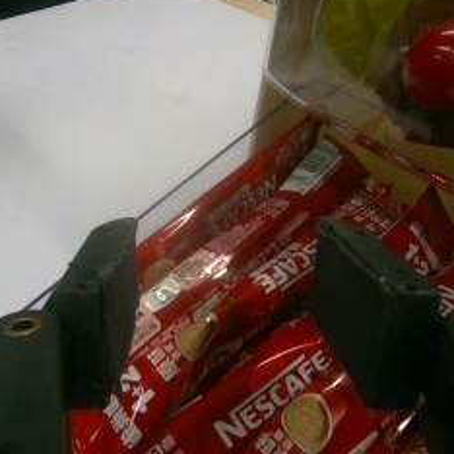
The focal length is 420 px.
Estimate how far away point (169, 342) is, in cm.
12.1
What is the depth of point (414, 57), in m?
0.087
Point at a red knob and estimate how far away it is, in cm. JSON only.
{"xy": [451, 64], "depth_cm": 8.3}
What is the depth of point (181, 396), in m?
0.119
